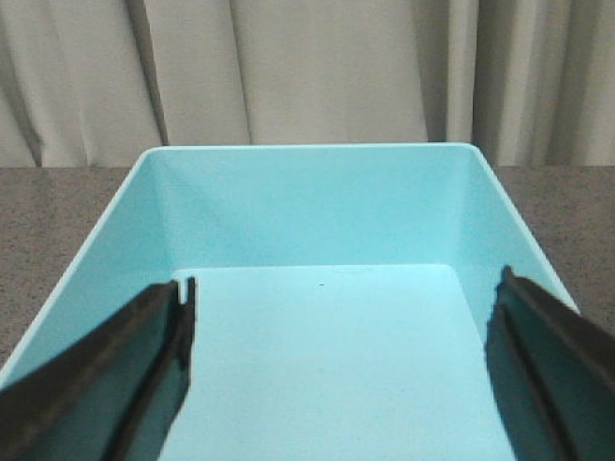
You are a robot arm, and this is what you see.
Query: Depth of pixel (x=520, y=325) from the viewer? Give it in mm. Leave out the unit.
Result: 101
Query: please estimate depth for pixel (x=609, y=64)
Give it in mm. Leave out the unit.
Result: 611
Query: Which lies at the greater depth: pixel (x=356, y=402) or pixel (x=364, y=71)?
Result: pixel (x=364, y=71)
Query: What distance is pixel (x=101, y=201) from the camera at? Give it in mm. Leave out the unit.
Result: 606
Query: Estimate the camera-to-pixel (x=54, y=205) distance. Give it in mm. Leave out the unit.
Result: 601
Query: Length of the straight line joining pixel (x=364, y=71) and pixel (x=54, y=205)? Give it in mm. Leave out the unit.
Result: 321
